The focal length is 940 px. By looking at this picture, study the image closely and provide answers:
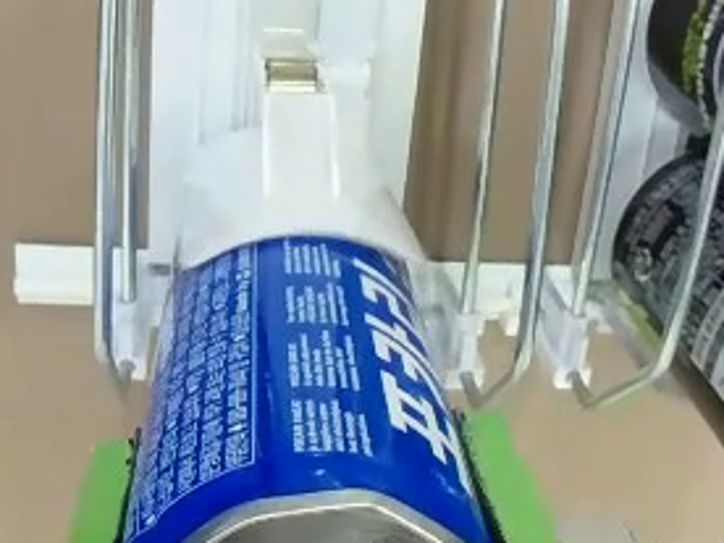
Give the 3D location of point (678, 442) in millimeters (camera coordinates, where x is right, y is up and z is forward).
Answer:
(103, -56, 295)

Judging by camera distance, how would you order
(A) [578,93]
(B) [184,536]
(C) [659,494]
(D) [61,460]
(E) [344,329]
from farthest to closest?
(C) [659,494] → (D) [61,460] → (A) [578,93] → (E) [344,329] → (B) [184,536]

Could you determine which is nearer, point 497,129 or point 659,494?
point 497,129

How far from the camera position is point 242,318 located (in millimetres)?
143

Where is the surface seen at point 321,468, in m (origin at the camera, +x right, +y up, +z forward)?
(-0.005, -0.024, 0.112)

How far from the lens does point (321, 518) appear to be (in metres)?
0.11

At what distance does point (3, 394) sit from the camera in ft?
0.86

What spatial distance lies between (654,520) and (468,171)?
148mm

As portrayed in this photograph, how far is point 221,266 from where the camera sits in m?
0.16

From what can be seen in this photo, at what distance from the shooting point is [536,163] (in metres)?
0.25

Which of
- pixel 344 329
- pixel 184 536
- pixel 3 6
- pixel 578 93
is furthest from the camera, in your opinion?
pixel 578 93

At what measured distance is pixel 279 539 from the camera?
0.363 feet

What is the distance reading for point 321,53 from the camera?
0.733 ft

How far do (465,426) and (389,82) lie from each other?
111 mm

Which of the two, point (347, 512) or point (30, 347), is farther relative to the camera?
point (30, 347)

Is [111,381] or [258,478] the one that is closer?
[258,478]

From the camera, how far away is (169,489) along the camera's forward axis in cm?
11.5

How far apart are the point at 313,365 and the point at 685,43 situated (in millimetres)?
129

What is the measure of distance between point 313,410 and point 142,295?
131 millimetres

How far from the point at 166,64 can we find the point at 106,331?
0.234 feet

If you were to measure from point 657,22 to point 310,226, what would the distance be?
0.11 m

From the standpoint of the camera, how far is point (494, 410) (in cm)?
27.9

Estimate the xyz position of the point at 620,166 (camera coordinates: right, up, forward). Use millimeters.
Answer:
(69, 27, 244)
